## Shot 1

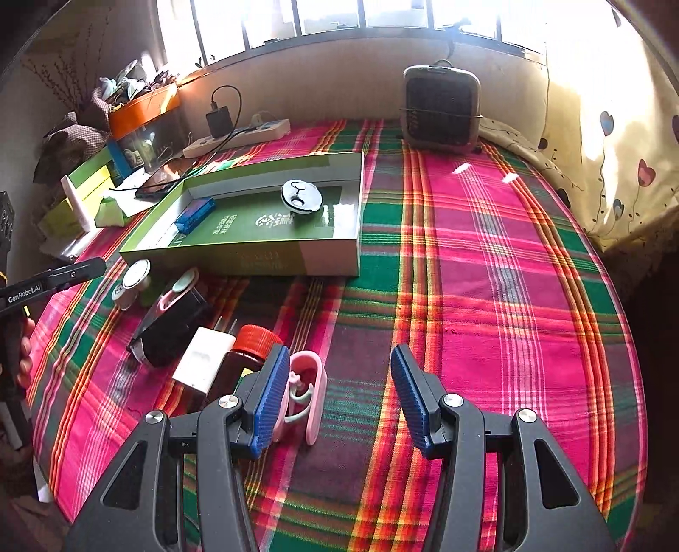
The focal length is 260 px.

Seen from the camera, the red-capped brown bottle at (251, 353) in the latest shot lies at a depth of 12.6cm.
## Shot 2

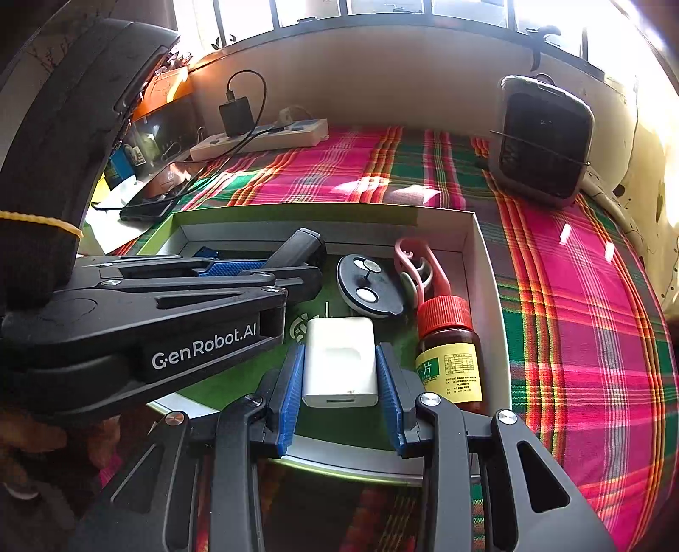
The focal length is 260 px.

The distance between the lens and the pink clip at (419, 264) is 14.9cm.
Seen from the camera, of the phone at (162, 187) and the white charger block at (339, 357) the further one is the phone.
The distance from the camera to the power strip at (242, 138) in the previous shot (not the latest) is 45.0cm.
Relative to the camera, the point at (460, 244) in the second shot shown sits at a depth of 16.4cm.
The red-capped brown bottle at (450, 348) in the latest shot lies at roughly 9.7cm from the camera.
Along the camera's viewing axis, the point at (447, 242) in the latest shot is 16.6cm out.
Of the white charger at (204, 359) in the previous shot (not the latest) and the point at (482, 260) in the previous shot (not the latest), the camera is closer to the white charger at (204, 359) in the previous shot (not the latest).
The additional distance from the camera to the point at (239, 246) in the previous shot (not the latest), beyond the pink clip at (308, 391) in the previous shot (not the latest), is 5.0cm.
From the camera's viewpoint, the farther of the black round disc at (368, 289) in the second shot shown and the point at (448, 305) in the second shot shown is the black round disc at (368, 289) in the second shot shown.
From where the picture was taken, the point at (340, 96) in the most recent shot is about 38.1cm away.
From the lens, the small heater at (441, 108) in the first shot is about 28.1cm away.
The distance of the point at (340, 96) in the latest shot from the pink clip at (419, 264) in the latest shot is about 40.4cm.
